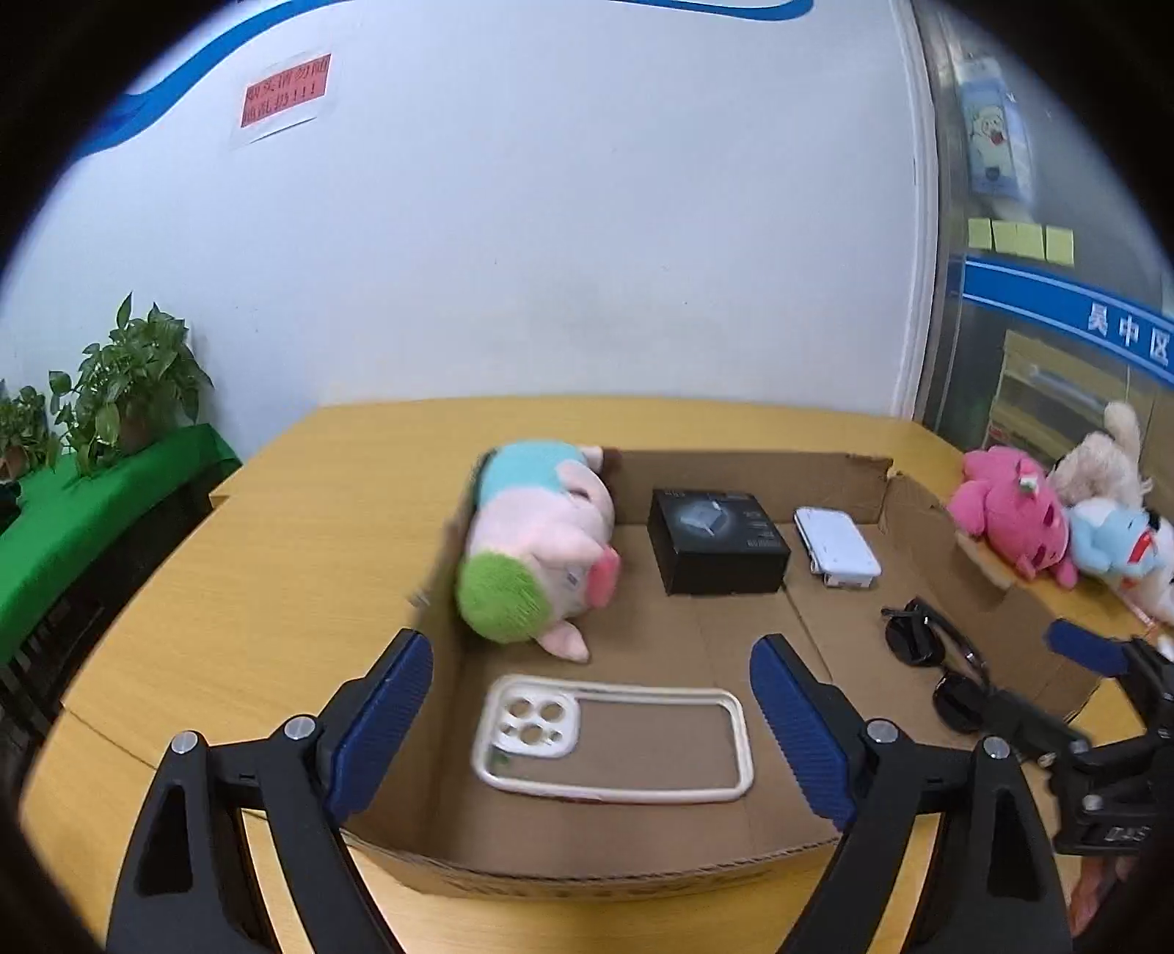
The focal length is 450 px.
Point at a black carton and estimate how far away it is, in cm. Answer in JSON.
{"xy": [716, 540], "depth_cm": 34.0}
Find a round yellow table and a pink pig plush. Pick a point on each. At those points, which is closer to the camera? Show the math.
Round yellow table: pixel (243, 588), depth ≈ 32.6 cm
Pink pig plush: pixel (544, 544), depth ≈ 25.9 cm
Comparison: 25.9 < 32.6
Answer: pink pig plush
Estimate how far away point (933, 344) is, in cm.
78.5
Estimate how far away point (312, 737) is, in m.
0.063
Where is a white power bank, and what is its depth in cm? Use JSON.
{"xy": [837, 556], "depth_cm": 35.2}
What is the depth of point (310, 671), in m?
0.261
